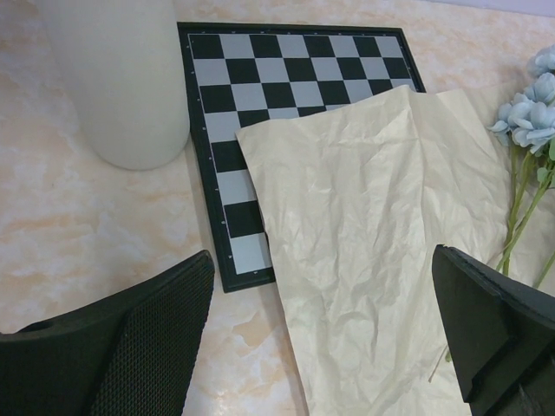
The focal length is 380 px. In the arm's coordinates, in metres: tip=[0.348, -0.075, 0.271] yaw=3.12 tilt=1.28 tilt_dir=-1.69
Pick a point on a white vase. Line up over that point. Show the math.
White vase: pixel (114, 36)
Spot straight below the gripper: (252, 322)
Gap right in the image ~ -0.118 m
Gap up in the image ~ 0.143 m
Image right, in the arm's axes = (cos(yaw), sin(yaw)) = (cos(3.12), sin(3.12)) = (-1.000, 0.022)
Image up, in the arm's axes = (-sin(yaw), cos(yaw)) = (-0.022, -1.000)
Move = gap right * image right + gap up * image up = -0.118 * (-1.000, 0.022) + 0.143 * (-0.022, -1.000) = (0.115, -0.146) m
Target = tip + move = (0.348, -0.075) + (0.115, -0.146) = (0.463, -0.221) m
Length of the move = sqrt(0.115**2 + (-0.146)**2) = 0.186 m
Lined up before the move (within 0.02 m)? 0.186 >= 0.02, so no
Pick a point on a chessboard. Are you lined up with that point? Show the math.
Chessboard: pixel (266, 71)
Spot straight below the gripper: (252, 322)
Gap right in the image ~ -0.010 m (measured parallel to the ground, though from here the point appears right of the landing spot)
Gap up in the image ~ 0.286 m
Image right, in the arm's axes = (cos(yaw), sin(yaw)) = (cos(3.12), sin(3.12)) = (-1.000, 0.022)
Image up, in the arm's axes = (-sin(yaw), cos(yaw)) = (-0.022, -1.000)
Move = gap right * image right + gap up * image up = -0.010 * (-1.000, 0.022) + 0.286 * (-0.022, -1.000) = (0.004, -0.286) m
Target = tip + move = (0.348, -0.075) + (0.004, -0.286) = (0.352, -0.361) m
Length of the move = sqrt(0.004**2 + (-0.286)**2) = 0.286 m
Lined up (within 0.02 m)? 0.286 >= 0.02, so no
